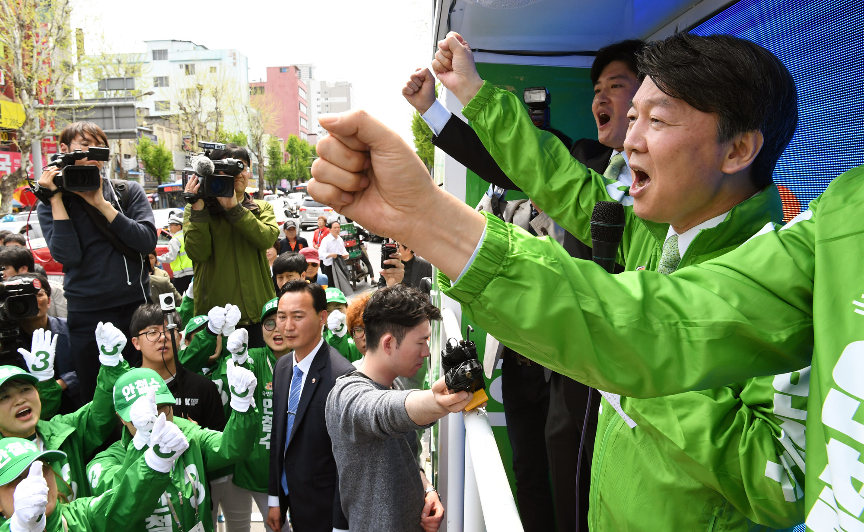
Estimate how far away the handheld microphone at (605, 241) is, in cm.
117.7
